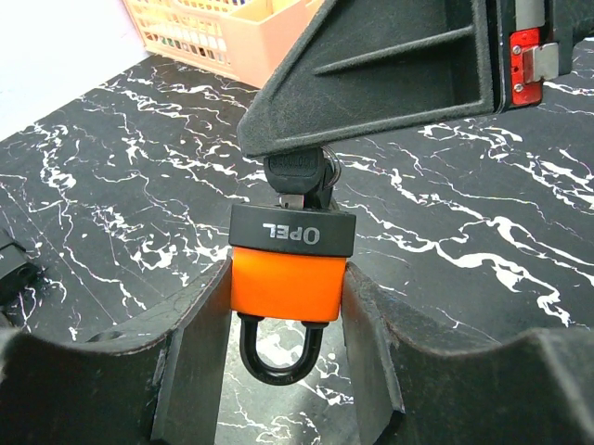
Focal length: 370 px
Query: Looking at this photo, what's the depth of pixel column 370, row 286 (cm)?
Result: Approx. 11.3 centimetres.
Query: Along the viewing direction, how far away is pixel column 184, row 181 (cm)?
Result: Approx. 39.0 centimetres.
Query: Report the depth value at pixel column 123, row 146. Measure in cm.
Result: Approx. 45.2 centimetres.
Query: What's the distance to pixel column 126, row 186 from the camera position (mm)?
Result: Approx. 401 millimetres.
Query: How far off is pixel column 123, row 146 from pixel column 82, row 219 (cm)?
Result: Approx. 11.8 centimetres.
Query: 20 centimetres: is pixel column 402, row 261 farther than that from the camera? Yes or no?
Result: Yes.
